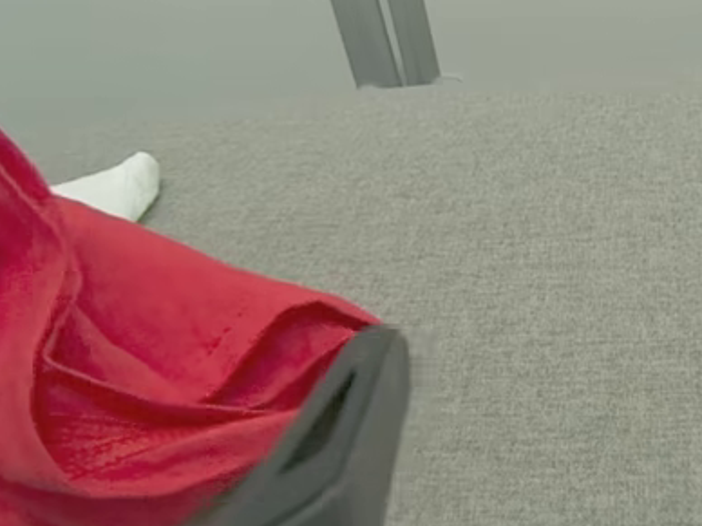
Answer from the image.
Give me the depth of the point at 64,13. Looks like 82.8 centimetres.
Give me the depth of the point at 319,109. Looks like 45.3 centimetres.
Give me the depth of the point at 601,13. Looks like 69.5 centimetres.
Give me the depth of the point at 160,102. Looks like 85.1 centimetres.
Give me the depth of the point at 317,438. Looks like 9.4 centimetres.
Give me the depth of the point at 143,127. Looks like 47.5 centimetres.
